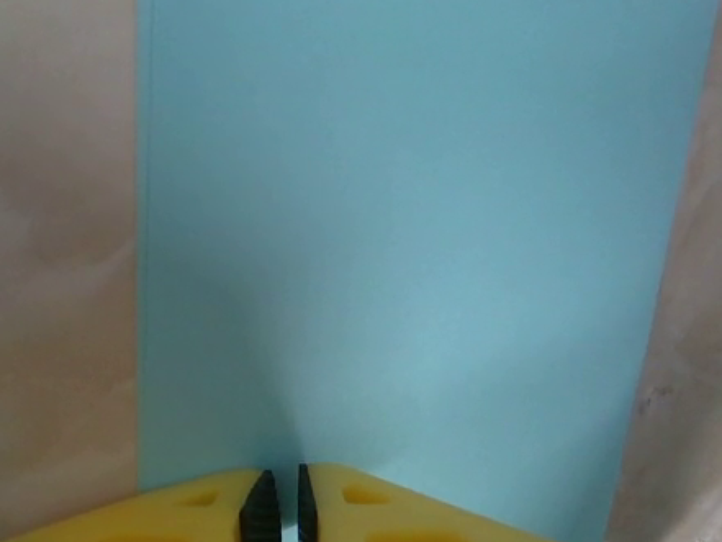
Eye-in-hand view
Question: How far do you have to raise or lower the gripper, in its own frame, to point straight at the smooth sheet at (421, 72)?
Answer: Up: 0.056 meters.

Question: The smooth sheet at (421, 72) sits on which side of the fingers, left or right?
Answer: Right.

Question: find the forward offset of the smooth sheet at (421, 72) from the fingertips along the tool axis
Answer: 0.022 meters.

